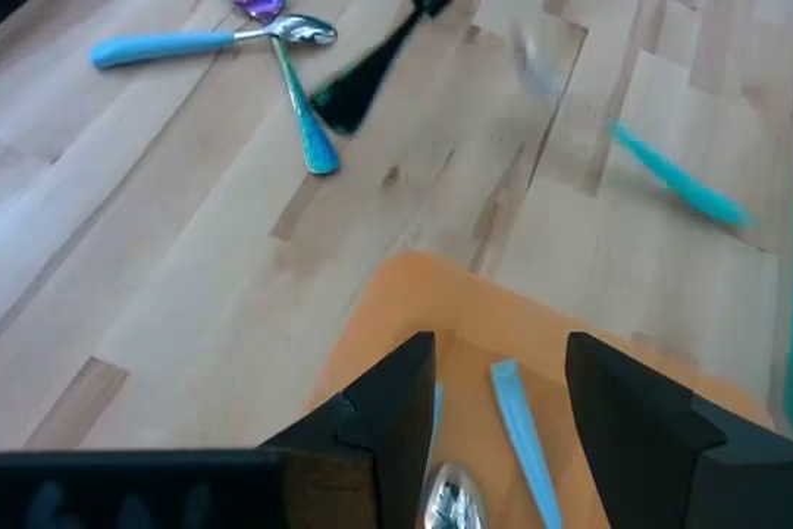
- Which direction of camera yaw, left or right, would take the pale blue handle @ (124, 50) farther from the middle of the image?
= right
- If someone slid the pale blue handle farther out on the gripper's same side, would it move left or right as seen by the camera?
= left
